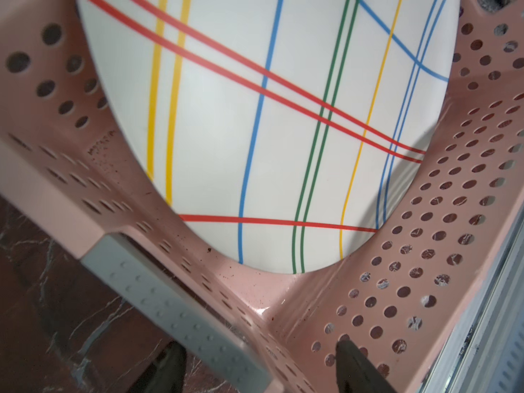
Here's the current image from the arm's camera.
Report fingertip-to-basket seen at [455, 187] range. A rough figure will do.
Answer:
approx. 7 inches
